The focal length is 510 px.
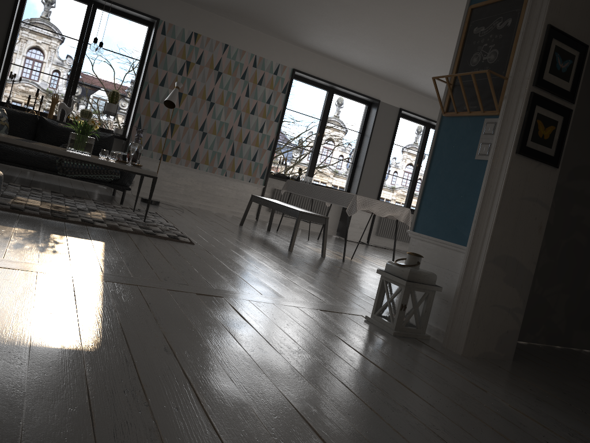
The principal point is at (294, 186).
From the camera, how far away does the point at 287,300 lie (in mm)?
3141

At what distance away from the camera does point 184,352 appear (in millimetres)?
1862

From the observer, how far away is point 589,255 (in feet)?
12.9

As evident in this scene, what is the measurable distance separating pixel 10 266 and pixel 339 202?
4.13 m

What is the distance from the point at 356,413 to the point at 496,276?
155 cm

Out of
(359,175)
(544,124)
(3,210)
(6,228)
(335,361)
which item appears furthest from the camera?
(359,175)

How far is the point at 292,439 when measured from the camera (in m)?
1.43

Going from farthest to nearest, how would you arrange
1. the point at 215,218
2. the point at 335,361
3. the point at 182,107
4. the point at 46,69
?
1. the point at 46,69
2. the point at 182,107
3. the point at 215,218
4. the point at 335,361

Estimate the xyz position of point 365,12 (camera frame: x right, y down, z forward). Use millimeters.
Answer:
(867, -2148, 6312)

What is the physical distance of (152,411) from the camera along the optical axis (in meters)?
1.39

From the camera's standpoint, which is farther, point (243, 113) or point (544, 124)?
point (243, 113)

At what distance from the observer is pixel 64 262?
2.73 m

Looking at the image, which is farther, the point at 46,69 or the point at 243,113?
the point at 46,69

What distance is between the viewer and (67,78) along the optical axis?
34953 millimetres

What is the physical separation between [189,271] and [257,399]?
5.68 feet

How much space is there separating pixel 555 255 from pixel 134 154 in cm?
397

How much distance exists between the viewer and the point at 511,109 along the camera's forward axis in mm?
2932

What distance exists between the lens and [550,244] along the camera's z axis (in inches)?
147

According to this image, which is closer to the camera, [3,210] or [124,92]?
[3,210]

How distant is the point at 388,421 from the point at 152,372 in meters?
0.80

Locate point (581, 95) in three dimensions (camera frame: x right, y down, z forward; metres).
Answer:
(2.09, -0.66, 3.72)

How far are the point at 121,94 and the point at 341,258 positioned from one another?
111ft

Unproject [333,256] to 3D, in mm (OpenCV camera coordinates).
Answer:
(466, 842, 6105)
